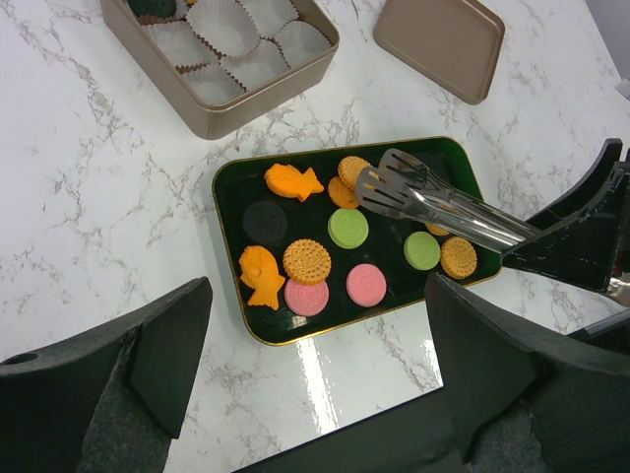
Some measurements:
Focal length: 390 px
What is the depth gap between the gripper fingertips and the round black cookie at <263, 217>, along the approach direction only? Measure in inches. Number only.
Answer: 6.9
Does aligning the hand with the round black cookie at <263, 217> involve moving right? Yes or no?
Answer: No
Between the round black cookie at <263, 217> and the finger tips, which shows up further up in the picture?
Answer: The round black cookie at <263, 217>
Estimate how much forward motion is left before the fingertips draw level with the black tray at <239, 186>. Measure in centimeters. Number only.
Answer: 20.7
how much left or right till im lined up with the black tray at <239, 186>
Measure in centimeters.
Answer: 8.0 left
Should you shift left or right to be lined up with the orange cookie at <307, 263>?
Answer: left
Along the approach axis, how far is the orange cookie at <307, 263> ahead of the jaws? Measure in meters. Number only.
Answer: 0.139
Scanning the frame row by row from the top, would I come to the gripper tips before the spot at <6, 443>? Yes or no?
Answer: Yes
